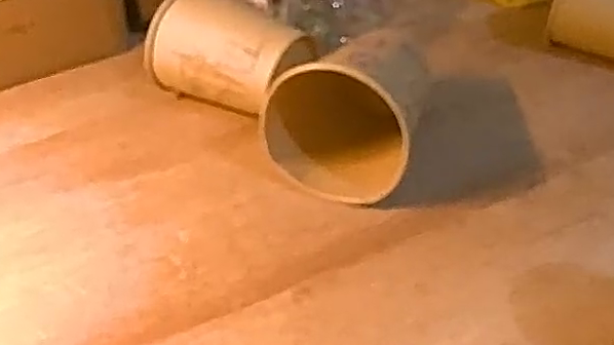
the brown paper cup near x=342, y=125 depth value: 338 millimeters
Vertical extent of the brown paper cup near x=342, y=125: 67 millimeters
